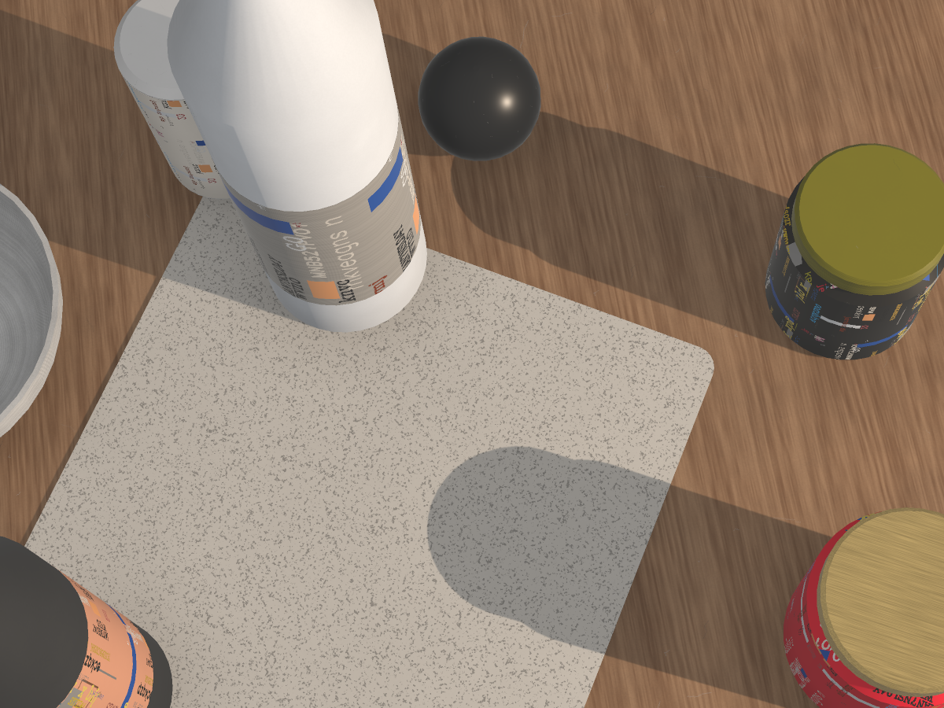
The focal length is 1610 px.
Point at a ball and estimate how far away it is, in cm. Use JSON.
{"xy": [479, 98], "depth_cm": 83.9}
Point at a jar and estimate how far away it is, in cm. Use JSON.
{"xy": [857, 251], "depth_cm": 75.6}
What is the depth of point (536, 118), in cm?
86.5
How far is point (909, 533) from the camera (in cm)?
70.3
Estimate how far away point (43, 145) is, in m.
0.916
